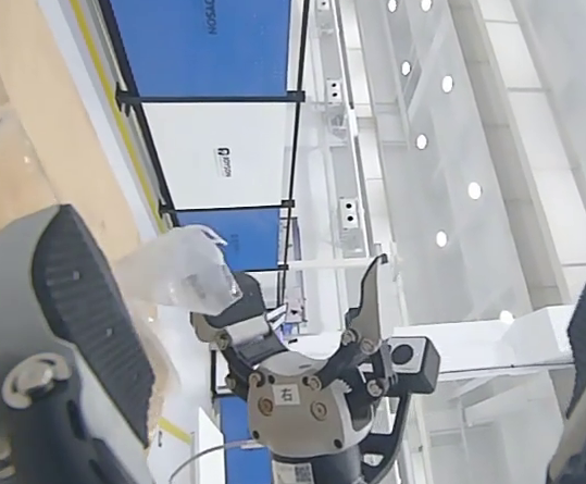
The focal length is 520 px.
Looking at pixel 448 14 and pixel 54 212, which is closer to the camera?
pixel 54 212

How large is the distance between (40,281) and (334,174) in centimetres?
752.9

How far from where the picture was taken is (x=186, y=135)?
12.147 ft

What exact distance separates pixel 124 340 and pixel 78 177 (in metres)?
0.224

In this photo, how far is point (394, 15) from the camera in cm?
821.5

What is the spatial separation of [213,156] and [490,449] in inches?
240.12

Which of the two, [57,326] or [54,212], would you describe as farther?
[54,212]

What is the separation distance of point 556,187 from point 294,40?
4561 mm

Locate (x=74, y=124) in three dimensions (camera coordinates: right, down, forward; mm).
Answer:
(-123, -67, 300)

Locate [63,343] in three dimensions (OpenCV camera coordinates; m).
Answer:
(-0.036, 0.016, 0.085)

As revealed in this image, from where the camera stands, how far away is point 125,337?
11.0 cm

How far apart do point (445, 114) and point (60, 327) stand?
785.3 cm

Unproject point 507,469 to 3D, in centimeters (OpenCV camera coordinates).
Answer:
(295.1, 315.6, 698.9)

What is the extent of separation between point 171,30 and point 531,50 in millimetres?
5455

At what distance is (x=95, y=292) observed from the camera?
0.104 meters

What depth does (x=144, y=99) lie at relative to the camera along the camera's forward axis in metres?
3.356

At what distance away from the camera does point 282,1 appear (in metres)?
2.698

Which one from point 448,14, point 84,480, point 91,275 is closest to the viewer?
point 84,480

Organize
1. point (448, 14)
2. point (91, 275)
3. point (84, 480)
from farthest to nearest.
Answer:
point (448, 14)
point (91, 275)
point (84, 480)

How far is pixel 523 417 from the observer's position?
22.271 feet

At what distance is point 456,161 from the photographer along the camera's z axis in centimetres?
720.1

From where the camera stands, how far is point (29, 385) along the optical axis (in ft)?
0.255

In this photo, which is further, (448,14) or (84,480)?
(448,14)
